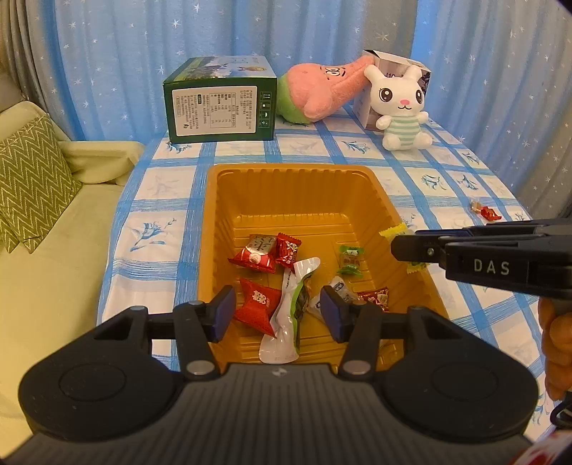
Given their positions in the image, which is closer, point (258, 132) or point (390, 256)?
point (390, 256)

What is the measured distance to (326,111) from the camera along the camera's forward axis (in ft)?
1.615

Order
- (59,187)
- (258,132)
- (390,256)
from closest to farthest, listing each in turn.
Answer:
(390,256), (258,132), (59,187)

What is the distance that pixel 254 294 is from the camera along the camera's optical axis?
23.9 centimetres

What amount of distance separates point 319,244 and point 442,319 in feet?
0.829

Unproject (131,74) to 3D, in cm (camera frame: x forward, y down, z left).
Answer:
(75.2, -55.6, 54.1)

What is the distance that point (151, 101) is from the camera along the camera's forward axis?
0.826 metres

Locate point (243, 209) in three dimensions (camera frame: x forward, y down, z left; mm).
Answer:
(347, -23, 46)

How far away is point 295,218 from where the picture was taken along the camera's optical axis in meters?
0.358

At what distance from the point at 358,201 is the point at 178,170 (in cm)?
28.6

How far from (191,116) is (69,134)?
3.133 feet

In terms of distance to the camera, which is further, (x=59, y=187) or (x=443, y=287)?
(x=59, y=187)

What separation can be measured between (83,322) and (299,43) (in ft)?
3.305

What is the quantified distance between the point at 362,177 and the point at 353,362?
12.19 inches

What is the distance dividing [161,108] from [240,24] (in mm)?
417

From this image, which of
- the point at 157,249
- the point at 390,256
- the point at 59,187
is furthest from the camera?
the point at 59,187

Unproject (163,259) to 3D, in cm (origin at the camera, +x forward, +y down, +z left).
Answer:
(29.3, 3.9, 13.6)

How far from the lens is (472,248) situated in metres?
0.102

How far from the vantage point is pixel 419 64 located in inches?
18.87

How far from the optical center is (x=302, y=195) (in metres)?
0.348

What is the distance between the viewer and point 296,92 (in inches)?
19.79

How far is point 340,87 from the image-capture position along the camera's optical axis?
511mm
